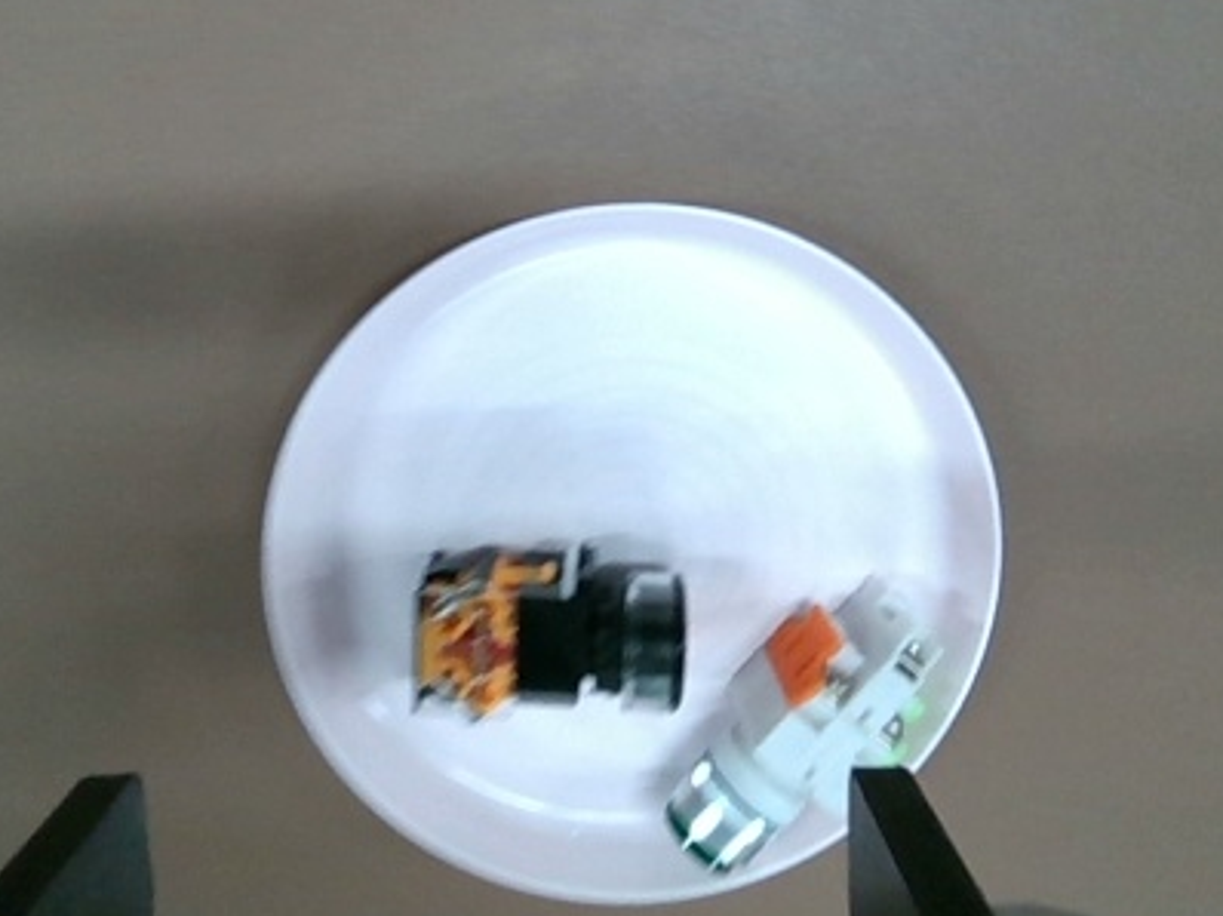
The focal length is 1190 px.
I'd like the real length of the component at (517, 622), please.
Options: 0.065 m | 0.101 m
0.065 m
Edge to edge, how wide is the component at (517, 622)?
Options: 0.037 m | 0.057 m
0.037 m
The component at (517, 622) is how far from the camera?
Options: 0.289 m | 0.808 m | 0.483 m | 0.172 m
0.289 m
